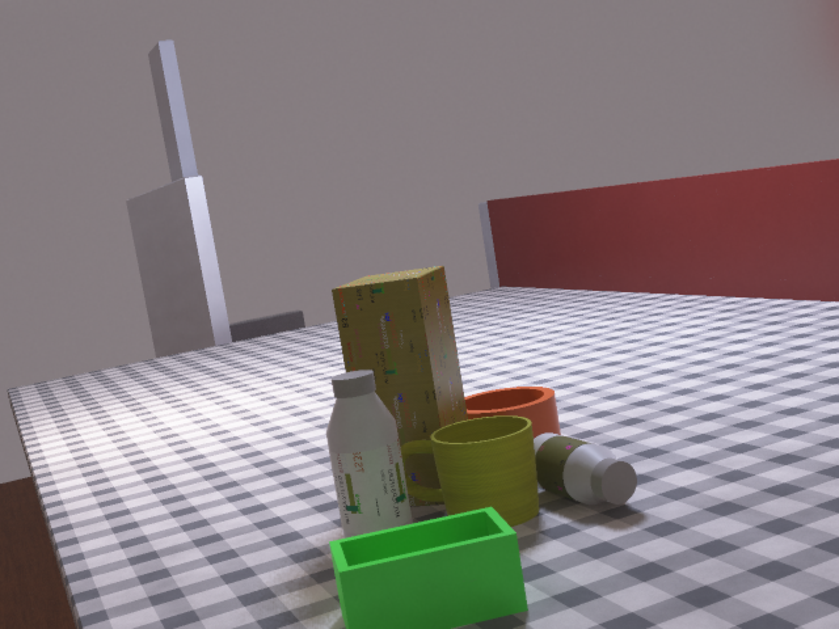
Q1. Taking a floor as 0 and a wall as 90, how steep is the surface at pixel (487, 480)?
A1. 87 degrees.

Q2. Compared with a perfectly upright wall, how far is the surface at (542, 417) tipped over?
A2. 0 degrees.

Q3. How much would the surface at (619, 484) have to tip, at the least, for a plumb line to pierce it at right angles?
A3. 90 degrees.

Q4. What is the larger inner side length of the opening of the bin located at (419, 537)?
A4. 9 centimetres.

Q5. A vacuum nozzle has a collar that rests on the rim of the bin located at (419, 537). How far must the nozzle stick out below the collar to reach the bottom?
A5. 4 centimetres.

